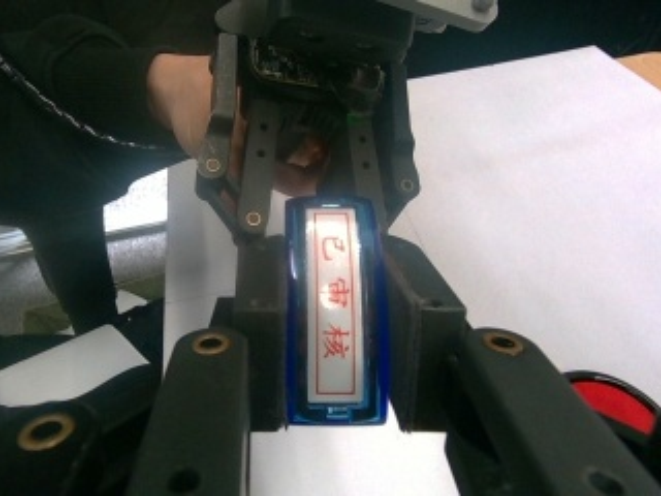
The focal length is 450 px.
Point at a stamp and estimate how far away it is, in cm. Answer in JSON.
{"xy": [321, 203], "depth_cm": 10.7}
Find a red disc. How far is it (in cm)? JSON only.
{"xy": [614, 404], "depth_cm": 24.1}
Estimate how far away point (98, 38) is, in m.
0.257
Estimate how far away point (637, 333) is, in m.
0.279
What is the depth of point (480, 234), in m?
0.346
